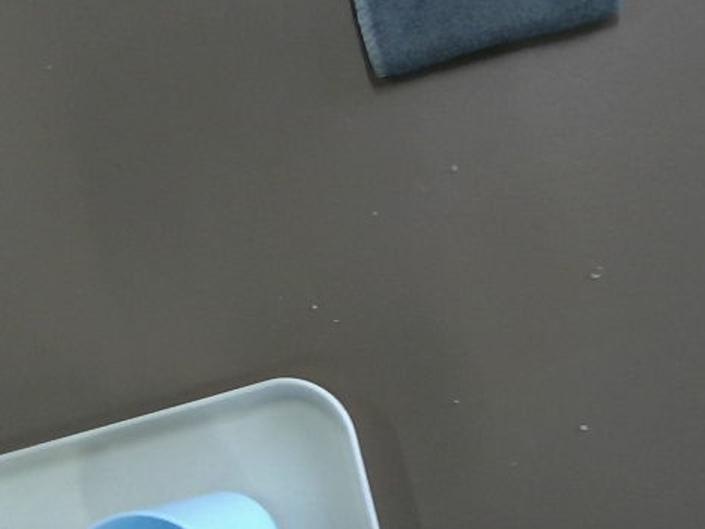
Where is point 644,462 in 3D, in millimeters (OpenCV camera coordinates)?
(130, 88, 304)

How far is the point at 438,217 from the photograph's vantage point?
334 mm

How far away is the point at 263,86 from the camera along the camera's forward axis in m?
0.361

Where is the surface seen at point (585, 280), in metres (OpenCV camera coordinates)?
(0.108, 0.007, 0.317)

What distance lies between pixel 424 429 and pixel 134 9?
0.269m

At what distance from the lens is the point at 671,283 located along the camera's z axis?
12.14 inches

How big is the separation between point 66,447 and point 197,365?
7.9 centimetres

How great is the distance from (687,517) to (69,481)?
29.6cm

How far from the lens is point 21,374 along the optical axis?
37.4 centimetres

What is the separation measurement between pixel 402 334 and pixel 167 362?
0.395 ft

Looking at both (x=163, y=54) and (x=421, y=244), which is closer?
(x=421, y=244)

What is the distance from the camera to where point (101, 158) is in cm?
37.6

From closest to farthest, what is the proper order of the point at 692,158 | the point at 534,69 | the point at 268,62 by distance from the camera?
the point at 692,158, the point at 534,69, the point at 268,62

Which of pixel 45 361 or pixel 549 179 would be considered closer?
pixel 549 179

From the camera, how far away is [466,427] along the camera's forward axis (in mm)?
322

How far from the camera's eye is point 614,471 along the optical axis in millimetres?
306

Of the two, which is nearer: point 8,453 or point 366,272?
point 366,272

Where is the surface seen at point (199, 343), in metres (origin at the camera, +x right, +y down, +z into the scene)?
(-0.077, 0.040, 0.354)

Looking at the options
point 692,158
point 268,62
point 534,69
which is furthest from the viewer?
point 268,62

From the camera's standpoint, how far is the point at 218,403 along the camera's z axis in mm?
344

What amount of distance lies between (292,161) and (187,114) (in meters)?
0.064

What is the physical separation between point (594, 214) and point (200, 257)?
0.641ft

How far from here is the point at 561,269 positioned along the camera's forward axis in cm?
32.0
